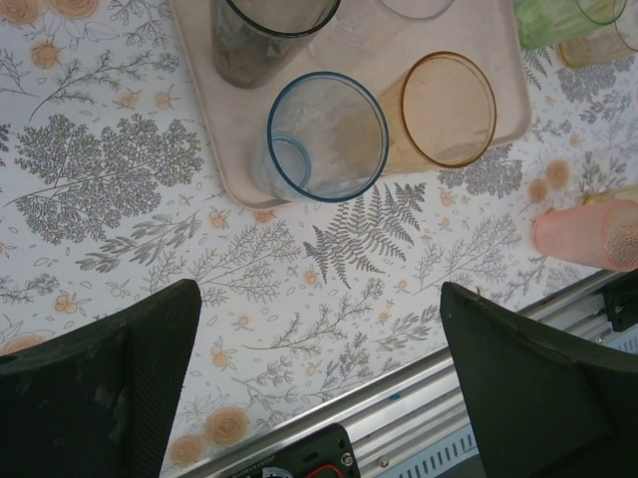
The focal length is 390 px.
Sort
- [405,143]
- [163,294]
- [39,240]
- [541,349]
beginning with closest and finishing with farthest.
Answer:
1. [541,349]
2. [163,294]
3. [405,143]
4. [39,240]

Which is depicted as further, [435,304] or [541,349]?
[435,304]

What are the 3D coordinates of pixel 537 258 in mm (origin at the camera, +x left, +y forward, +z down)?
(-286, 498, 24)

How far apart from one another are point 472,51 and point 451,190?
16.4cm

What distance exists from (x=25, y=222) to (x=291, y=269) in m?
0.231

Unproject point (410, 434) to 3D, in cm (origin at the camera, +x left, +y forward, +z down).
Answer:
(-10.9, 44.5, 22.4)

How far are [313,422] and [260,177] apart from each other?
258 millimetres

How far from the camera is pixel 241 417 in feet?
1.248

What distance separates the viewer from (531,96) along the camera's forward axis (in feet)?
1.594

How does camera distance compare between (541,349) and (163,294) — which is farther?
(163,294)

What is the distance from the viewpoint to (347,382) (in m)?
0.416

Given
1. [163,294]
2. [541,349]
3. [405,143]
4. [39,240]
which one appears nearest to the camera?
[541,349]

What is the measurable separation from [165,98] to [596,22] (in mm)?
434

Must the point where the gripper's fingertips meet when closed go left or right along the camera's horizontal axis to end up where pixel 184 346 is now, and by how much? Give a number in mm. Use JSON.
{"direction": "left", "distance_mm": 46}

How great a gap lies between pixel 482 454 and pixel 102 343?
0.105 m

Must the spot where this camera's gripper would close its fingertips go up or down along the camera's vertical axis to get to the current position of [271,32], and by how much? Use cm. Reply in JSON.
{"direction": "up", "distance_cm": 14.5}

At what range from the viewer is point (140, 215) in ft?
1.131

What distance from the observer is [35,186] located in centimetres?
31.8

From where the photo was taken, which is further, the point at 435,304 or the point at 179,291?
the point at 435,304

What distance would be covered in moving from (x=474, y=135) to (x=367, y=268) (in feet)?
0.582

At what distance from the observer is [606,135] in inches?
20.93

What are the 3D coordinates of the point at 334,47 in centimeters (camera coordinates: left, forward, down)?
(-1.9, 39.3, -19.5)

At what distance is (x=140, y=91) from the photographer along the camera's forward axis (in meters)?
0.341

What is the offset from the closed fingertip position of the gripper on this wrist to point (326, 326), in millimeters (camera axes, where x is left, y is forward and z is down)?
(-10, 257, 71)

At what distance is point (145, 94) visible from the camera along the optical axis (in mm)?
342

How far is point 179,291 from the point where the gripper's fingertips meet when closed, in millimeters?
50

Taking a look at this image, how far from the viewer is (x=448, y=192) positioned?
44.9 cm
